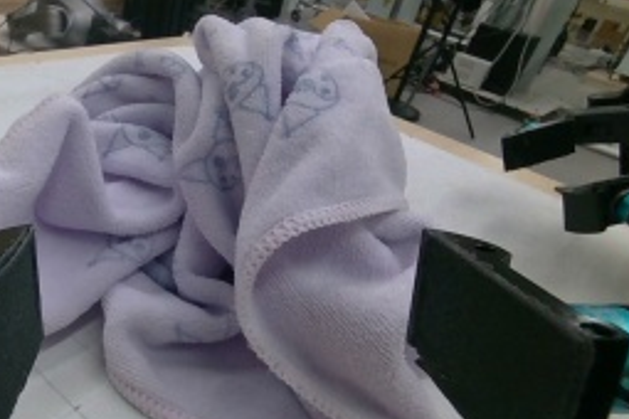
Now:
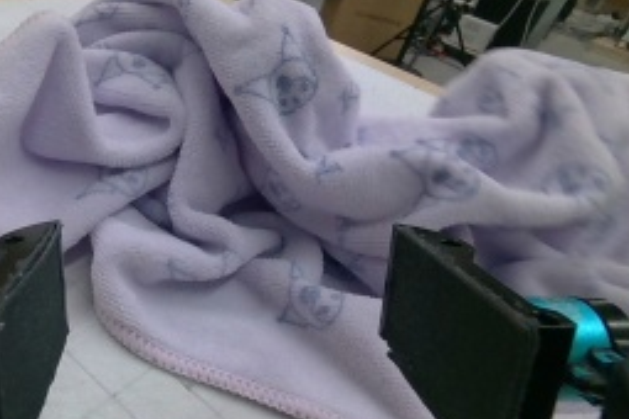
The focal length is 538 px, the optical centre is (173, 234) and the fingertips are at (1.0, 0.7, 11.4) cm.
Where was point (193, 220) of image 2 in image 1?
[197, 284]
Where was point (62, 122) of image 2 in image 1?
[75, 194]
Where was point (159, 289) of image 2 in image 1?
[167, 352]
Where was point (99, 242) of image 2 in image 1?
[110, 308]
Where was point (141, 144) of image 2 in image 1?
[148, 212]
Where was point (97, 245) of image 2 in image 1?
[108, 310]
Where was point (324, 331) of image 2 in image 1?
[325, 387]
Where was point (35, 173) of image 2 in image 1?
[50, 243]
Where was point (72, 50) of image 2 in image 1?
[83, 129]
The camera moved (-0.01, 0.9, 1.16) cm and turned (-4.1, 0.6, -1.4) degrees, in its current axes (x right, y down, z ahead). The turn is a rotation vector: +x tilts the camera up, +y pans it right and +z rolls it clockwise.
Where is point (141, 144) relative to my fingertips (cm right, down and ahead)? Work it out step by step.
Match in image 1: (148, 212)
Lens distortion: small
Without the rotation = (148, 212) rotated by (4.1, -0.6, 1.4) degrees = (143, 173)
Parallax in y = 173 - 144 = 29 px
Pixels from centre = 173 - 234 = -61 px
Depth = (focal length * move down - pixels from centre * move ahead) / parallax = (538 * 0.9 - (-61) * 1.16) / 29 = (484.2 - (-70.76)) / 29 = 554.96 / 29 = 19.1 cm
Right of the camera = (x - centre x) * depth / focal length = (141 - 173) * 19.1 / 538 = -1.1 cm
Down from the camera = (y - centre y) * depth / focal length = (144 - 234) * 19.1 / 538 = -3.2 cm
From the fingertips = (right, down, depth) - fingertips = (-1.1, -3.2, 19.1) - (1.0, 0.7, 11.4) = (-2.1, -3.9, 7.7) cm
Between the fingers? no
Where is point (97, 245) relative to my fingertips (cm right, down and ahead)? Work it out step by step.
Match in image 1: (108, 310)
Lens distortion: small
Without the rotation = (108, 310) rotated by (4.1, -0.6, 1.4) degrees = (101, 269)
Parallax in y = 269 - 245 = 24 px
Pixels from centre = 269 - 234 = 35 px
Depth = (focal length * move down - pixels from centre * move ahead) / parallax = (538 * 0.9 - 35 * 1.16) / 24 = (484.2 - 40.6) / 24 = 443.6 / 24 = 18.5 cm
Right of the camera = (x - centre x) * depth / focal length = (97 - 173) * 18.5 / 538 = -2.6 cm
Down from the camera = (y - centre y) * depth / focal length = (245 - 234) * 18.5 / 538 = 0.4 cm
From the fingertips = (right, down, depth) - fingertips = (-2.6, 0.4, 18.5) - (1.0, 0.7, 11.4) = (-3.6, -0.3, 7.1) cm
Between the fingers? no
